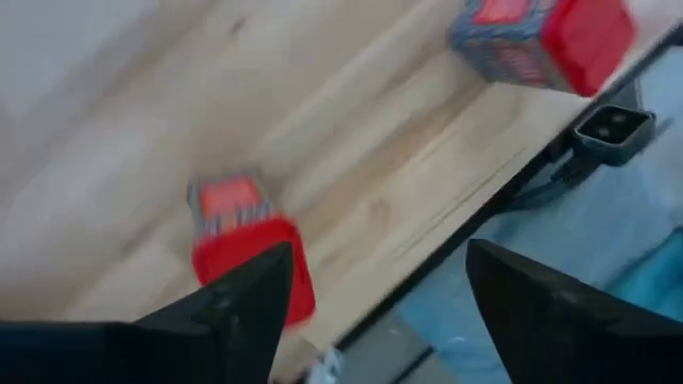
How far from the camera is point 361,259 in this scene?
297 millimetres

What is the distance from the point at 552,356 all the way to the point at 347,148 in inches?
7.70

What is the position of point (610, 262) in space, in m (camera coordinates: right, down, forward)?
(0.368, 0.094, 0.471)

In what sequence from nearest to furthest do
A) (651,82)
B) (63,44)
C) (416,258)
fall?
(63,44)
(416,258)
(651,82)

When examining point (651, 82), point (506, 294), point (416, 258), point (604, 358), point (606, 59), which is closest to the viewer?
point (604, 358)

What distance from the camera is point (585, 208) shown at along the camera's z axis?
1.307 feet

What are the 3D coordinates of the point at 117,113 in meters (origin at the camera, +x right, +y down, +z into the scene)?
(-0.121, -0.043, 0.184)

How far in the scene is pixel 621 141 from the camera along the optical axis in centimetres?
29.4

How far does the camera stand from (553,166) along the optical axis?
0.341 m

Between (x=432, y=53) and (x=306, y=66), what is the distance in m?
0.093

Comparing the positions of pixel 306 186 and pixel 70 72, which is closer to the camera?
pixel 70 72

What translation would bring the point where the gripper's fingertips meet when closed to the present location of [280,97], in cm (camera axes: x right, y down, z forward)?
(-5.0, -7.9, 10.5)

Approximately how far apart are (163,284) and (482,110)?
0.901 feet

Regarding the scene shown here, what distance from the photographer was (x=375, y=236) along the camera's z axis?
0.959 ft

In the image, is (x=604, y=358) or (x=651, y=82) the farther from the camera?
(x=651, y=82)

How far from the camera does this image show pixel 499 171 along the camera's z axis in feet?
1.053

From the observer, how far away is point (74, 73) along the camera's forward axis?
16.9 cm

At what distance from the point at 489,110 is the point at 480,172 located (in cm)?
5.6

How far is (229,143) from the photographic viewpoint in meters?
0.214

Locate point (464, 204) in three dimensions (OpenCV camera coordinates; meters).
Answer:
(0.112, 0.009, 0.320)

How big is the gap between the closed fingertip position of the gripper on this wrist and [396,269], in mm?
219

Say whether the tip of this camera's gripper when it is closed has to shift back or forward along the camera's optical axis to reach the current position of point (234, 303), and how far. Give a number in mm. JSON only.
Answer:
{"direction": "back", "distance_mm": 44}

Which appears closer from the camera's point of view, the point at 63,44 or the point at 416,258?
the point at 63,44

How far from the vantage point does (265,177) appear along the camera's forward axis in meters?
0.232

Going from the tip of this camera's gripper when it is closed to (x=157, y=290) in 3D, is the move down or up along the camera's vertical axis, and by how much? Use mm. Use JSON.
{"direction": "down", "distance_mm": 46}

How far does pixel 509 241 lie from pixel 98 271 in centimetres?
36.1

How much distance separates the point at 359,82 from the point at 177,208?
0.143 metres
